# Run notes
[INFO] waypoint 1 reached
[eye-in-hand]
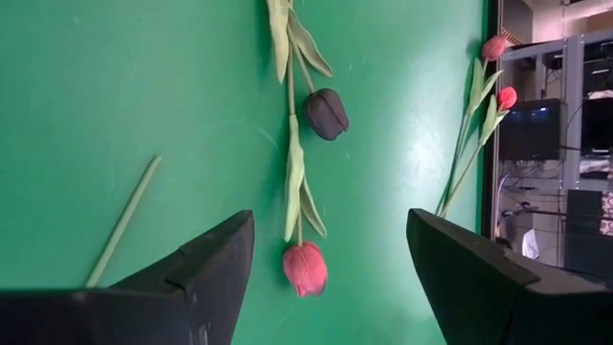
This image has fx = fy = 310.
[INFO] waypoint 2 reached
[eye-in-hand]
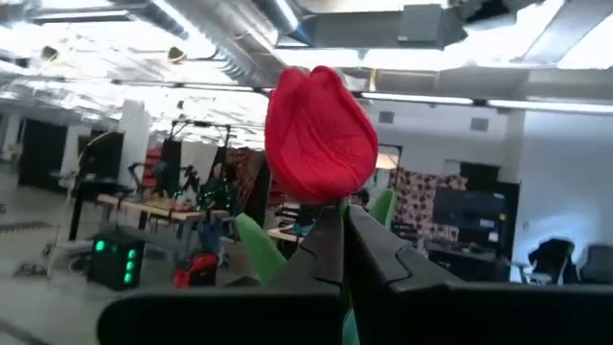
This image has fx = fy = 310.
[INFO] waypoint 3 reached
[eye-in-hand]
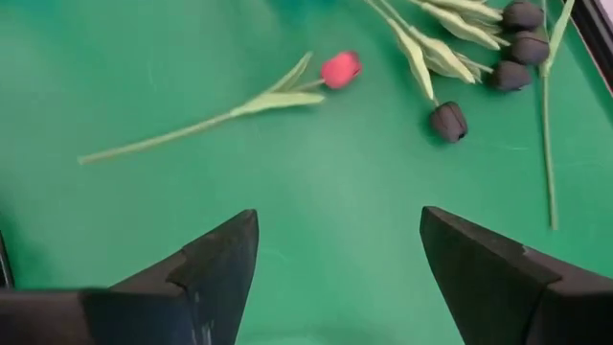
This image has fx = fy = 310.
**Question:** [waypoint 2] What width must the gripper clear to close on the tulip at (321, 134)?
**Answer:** about 39 millimeters

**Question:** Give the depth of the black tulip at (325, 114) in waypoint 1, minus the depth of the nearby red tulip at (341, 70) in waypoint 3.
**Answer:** -66 millimeters

